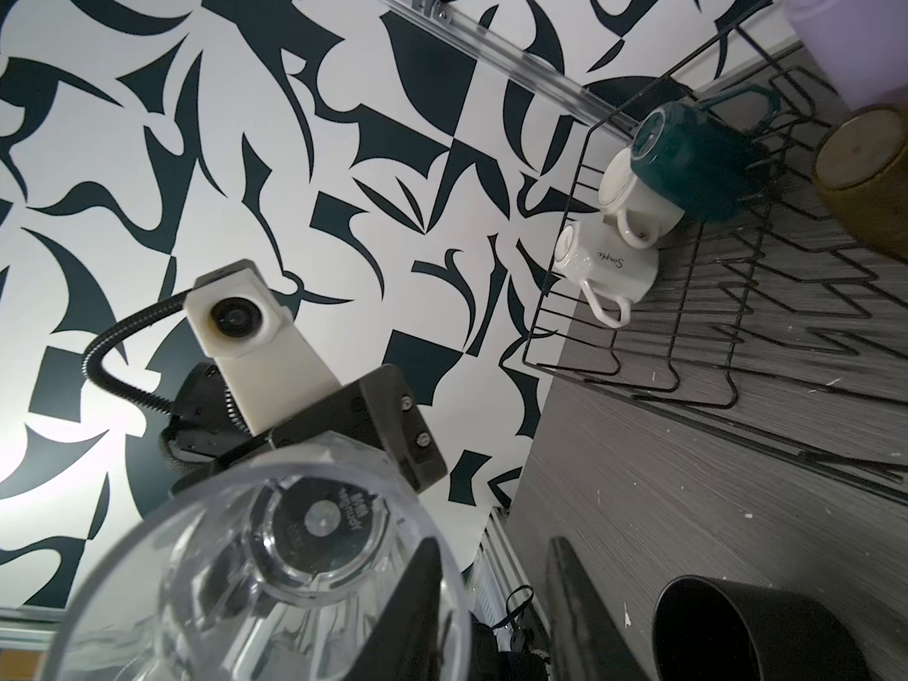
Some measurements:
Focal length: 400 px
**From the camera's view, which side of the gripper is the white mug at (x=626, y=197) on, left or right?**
right

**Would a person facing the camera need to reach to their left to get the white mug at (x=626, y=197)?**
yes

